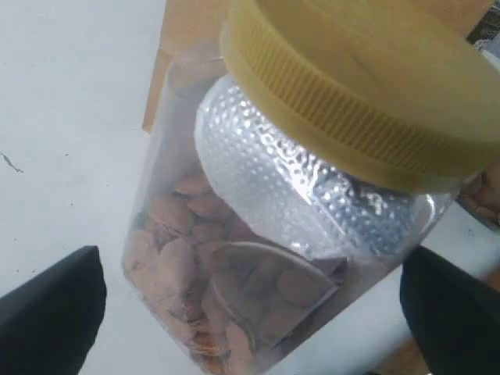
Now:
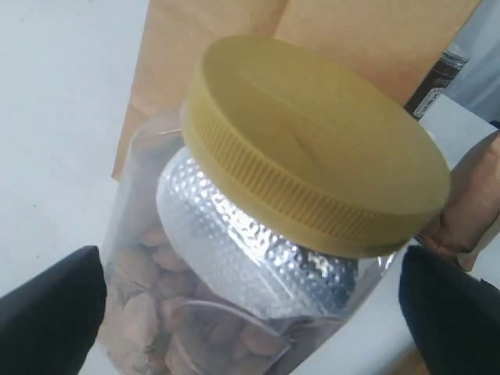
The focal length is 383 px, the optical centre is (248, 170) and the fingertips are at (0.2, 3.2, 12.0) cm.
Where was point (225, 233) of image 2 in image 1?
[270, 167]
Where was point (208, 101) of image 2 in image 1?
[256, 14]
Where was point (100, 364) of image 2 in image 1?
[136, 309]
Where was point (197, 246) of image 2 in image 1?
[238, 183]
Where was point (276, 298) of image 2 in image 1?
[323, 237]
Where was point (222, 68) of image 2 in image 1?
out of view
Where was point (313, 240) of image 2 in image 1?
[370, 171]
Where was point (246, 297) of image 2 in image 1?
[290, 236]
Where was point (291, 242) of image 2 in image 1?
[342, 175]
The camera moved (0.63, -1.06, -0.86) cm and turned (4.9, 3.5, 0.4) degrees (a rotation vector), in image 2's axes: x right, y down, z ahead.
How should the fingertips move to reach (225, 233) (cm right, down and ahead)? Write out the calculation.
In image 1: (270, 167)
Lens distortion: small
Without the rotation = (270, 167) rotated by (-4.9, -3.5, -0.4) degrees = (247, 200)
Parallax in y = 200 − 233 = -33 px
Pixels from centre = 200 − 170 = 30 px
Depth = (focal length × move down − pixels from centre × move ahead) ÷ parallax = (383 × (-1.06) − 30 × (-0.86)) ÷ (-33) = (-405.98 − (-25.8)) ÷ (-33) = -380.18 ÷ (-33) = 11.5 cm
Right of the camera = (x − centre x) × depth ÷ focal length = (225 − 248) × 11.5 ÷ 383 = -0.7 cm
Down from the camera = (y − centre y) × depth ÷ focal length = (233 − 170) × 11.5 ÷ 383 = 1.9 cm
From the fingertips = (right, down, depth) − fingertips = (-0.7, 1.9, 11.5) − (0.2, 3.2, 12.0) = (-0.9, -1.3, -0.5) cm
Between the fingers? maybe
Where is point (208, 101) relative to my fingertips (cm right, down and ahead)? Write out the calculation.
In image 1: (256, 14)
Lens distortion: small
Without the rotation = (256, 14) rotated by (-4.9, -3.5, -0.4) degrees = (232, 51)
Parallax in y = 51 − 101 = -50 px
Pixels from centre = 51 − 170 = -119 px
Depth = (focal length × move down − pixels from centre × move ahead) ÷ parallax = (383 × (-1.06) − (-119) × (-0.86)) ÷ (-50) = (-405.98 − 102.34) ÷ (-50) = -508.32 ÷ (-50) = 10.2 cm
Right of the camera = (x − centre x) × depth ÷ focal length = (208 − 248) × 10.2 ÷ 383 = -1.1 cm
Down from the camera = (y − centre y) × depth ÷ focal length = (101 − 170) × 10.2 ÷ 383 = -1.8 cm
From the fingertips = (right, down, depth) − fingertips = (-1.1, -1.8, 10.2) − (0.2, 3.2, 12.0) = (-1.3, -5.0, -1.8) cm
Between the fingers? no
